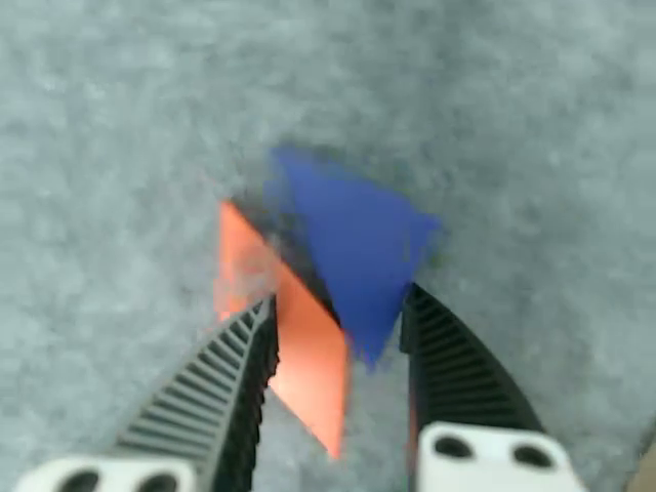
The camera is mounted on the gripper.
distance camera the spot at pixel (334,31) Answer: 11.3 centimetres
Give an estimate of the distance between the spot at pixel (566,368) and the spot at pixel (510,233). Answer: 4.2 centimetres
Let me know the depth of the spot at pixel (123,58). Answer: 11.2 centimetres
